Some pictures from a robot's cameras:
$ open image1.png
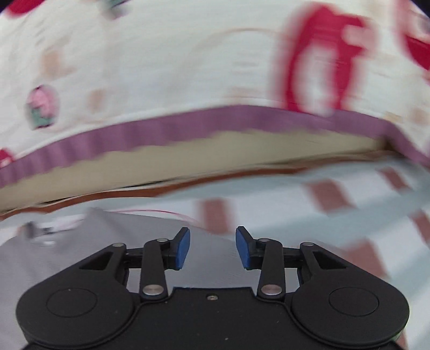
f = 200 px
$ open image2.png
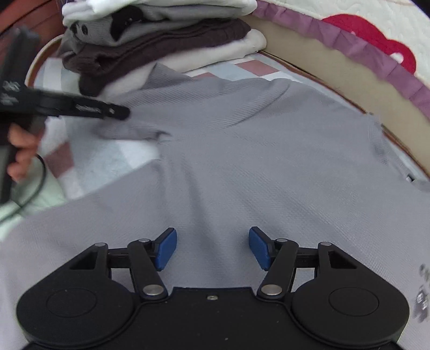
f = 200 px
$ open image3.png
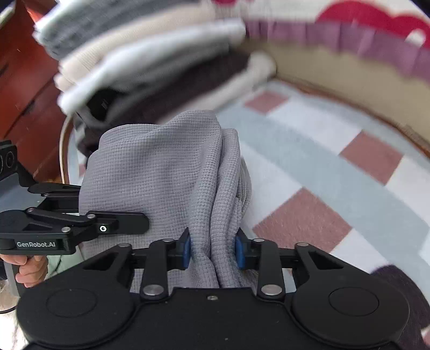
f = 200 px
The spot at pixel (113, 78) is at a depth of 221 mm.
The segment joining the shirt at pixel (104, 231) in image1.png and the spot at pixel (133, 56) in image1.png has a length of 228 mm.
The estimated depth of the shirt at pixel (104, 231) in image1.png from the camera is 246 mm.
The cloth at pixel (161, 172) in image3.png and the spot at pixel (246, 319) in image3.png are 132 mm apart.
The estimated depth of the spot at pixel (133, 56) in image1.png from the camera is 181 mm.
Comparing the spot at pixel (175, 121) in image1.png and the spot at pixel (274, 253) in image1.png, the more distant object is the spot at pixel (175, 121) in image1.png.
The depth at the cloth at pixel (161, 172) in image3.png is 157 mm.
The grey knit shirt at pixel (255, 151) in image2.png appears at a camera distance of 203 mm.
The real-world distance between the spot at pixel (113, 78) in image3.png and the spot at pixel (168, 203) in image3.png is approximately 202 mm.
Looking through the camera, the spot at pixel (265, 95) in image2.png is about 239 mm away.
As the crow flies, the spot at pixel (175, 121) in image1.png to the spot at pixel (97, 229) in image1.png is 185 mm.
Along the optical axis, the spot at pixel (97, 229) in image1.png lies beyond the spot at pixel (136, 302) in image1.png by 197 mm.
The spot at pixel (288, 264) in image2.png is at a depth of 72 mm.
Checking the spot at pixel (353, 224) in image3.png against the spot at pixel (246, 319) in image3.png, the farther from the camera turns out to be the spot at pixel (353, 224) in image3.png.
